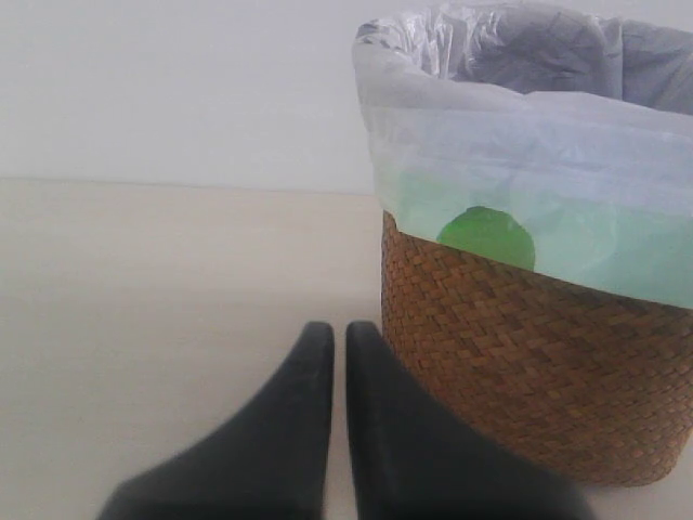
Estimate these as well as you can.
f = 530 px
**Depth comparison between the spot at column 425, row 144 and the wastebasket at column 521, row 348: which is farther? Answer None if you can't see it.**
the wastebasket at column 521, row 348

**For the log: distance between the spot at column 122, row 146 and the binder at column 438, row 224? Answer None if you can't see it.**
None

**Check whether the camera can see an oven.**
no

